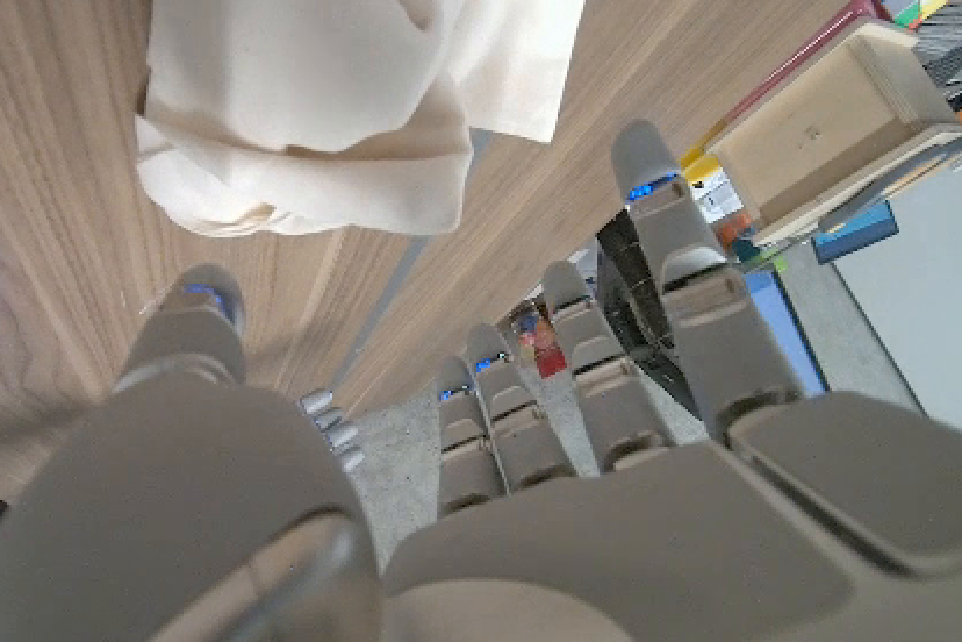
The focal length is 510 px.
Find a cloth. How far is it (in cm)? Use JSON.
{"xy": [359, 68], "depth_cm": 15.9}
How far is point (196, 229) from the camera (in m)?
0.222
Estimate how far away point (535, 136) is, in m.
0.251
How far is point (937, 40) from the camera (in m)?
0.524
